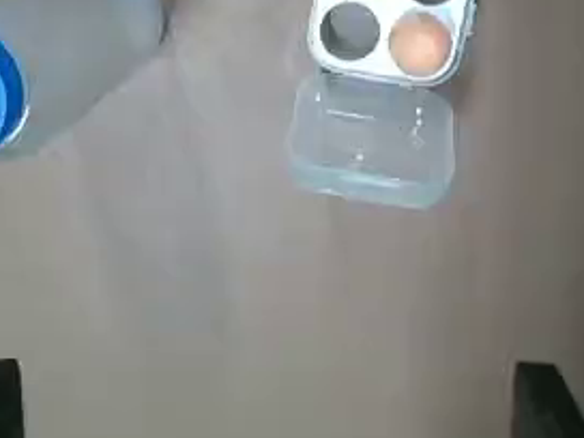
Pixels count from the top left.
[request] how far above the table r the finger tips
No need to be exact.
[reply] 45 cm
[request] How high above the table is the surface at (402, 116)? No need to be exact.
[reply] 3 cm
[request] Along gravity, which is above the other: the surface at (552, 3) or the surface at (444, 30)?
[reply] the surface at (444, 30)
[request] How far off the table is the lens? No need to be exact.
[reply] 59 cm
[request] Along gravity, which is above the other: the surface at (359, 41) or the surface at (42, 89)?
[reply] the surface at (42, 89)
